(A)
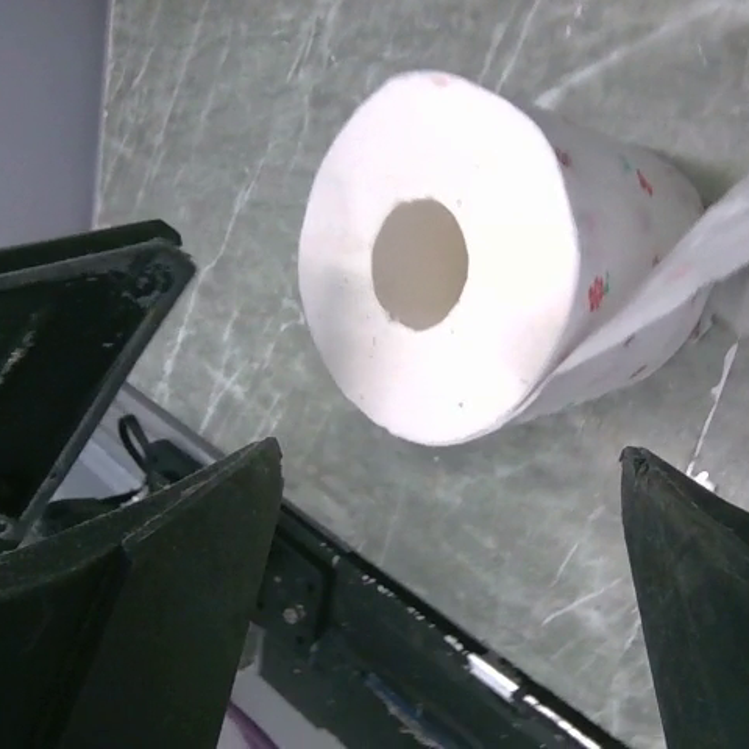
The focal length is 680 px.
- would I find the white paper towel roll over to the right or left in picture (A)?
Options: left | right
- right
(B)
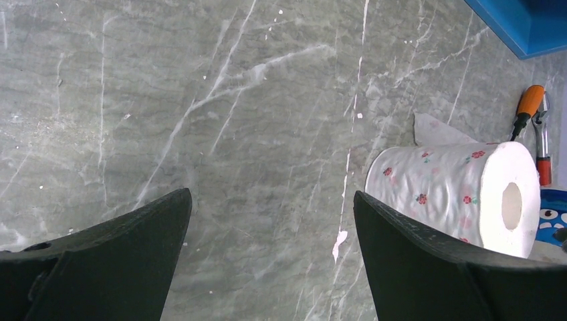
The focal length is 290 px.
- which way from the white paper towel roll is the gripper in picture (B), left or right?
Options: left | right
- left
